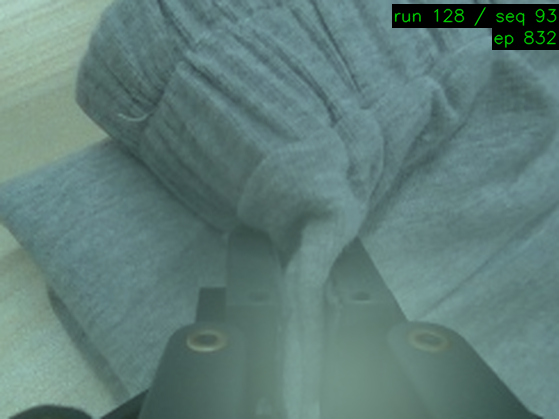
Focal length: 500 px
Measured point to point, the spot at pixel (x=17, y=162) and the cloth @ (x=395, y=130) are 9.4cm apart.
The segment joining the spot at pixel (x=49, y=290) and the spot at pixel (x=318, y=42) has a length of 7.7cm.
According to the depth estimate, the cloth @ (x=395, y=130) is 10.2cm from the camera.
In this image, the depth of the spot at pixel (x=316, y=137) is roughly 9.3cm.
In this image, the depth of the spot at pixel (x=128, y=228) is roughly 9.7cm.
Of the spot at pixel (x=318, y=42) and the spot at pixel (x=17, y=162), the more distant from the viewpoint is the spot at pixel (x=17, y=162).
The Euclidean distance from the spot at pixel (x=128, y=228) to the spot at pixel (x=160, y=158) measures 1.7cm.
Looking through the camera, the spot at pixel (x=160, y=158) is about 10.3cm away.
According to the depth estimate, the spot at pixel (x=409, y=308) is 10.6cm from the camera.
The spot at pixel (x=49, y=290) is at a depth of 10.3cm.
